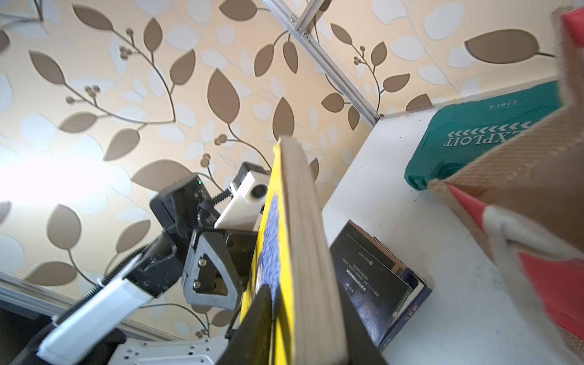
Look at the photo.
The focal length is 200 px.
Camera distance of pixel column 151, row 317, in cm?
67.4 cm
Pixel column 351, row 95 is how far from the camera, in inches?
31.1 in
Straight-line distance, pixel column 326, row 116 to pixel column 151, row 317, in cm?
88.8 cm
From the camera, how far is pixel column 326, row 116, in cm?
78.7 cm
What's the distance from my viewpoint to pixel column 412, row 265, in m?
0.376 m
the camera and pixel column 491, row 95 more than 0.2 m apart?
yes
